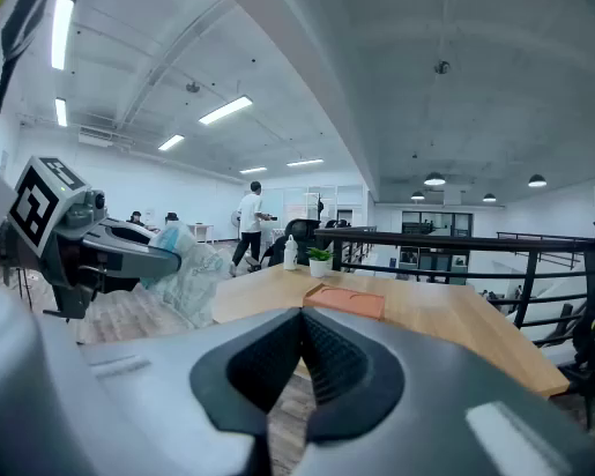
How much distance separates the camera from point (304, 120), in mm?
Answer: Looks like 3847 millimetres.
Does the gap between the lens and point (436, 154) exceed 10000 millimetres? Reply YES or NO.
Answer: NO.
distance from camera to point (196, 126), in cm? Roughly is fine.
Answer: The camera is 402 centimetres from point (196, 126).
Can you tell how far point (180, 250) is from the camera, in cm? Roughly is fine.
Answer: About 17 centimetres.
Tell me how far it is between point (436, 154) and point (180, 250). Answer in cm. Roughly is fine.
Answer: 626 centimetres
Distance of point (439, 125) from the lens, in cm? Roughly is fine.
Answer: Its depth is about 281 centimetres.
